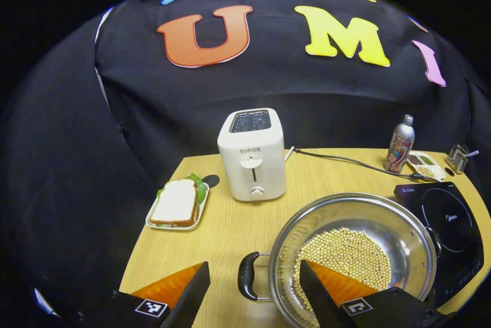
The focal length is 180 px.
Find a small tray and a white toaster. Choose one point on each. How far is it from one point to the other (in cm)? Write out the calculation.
Small tray: pixel (154, 225), depth: about 32.5 cm
White toaster: pixel (250, 139), depth: about 29.3 cm
Offset across the image: about 27.7 cm
Depth offset = 32.5 - 29.3 = 3.2 cm
Total distance = sqrt(offset across the image^2 + depth offset^2) = sqrt(27.7^2 + 3.2^2) = 27.9 cm
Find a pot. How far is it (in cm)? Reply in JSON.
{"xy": [361, 211], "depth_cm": 27.0}
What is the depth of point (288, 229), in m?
0.24
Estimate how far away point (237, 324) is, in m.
0.19
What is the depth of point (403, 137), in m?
0.32
